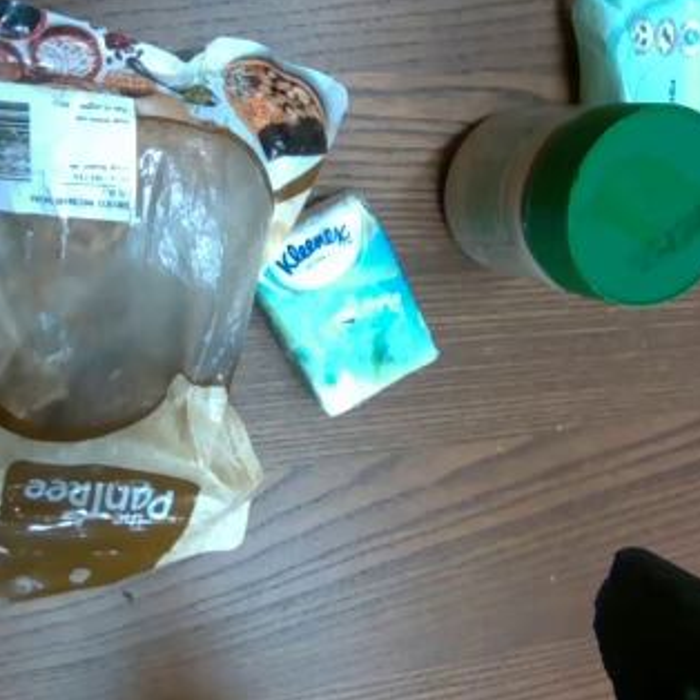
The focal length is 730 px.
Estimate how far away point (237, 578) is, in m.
0.33
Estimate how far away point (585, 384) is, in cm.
34.5
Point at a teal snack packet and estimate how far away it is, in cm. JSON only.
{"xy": [656, 30], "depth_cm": 28.0}
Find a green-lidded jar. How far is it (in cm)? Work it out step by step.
Pixel: (591, 190)
Opposite edges: (592, 108), (592, 297)
Size in pixels = 297 - 108 = 189 px
Real size ~ 6.2 cm
Depth = focal length * real size / size in pixels = 730 * 6.2 / 189 = 23.9 cm
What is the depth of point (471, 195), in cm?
27.9
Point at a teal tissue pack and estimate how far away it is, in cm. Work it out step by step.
Pixel: (333, 290)
Opposite edges: (296, 224), (389, 384)
Size in pixels = sqrt((389 - 296)**2 + (384 - 224)**2) = 185 px
Real size ~ 7.3 cm
Depth = focal length * real size / size in pixels = 730 * 7.3 / 185 = 28.8 cm
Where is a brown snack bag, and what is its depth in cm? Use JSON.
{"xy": [110, 161], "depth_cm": 22.1}
